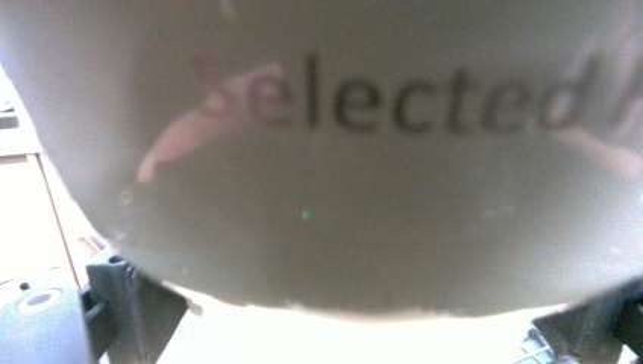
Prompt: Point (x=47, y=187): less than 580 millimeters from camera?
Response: no

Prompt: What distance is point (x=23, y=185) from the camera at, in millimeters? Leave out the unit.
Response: 1172

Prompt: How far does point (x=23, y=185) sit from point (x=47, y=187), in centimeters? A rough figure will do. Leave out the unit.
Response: 7

